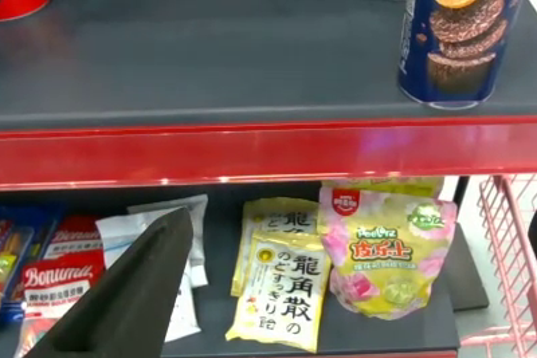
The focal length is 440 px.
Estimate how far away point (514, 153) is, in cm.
30.4
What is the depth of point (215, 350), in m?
0.63
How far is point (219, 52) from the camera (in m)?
0.34
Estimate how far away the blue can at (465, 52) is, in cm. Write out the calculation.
True span ≈ 6.1 cm
Endpoints: (402, 52), (504, 52)
Span in pixels = 504 − 402 = 102 px
Distance = focal length × true span / span in pixels = 440 × 6.1 / 102 = 26.3 cm
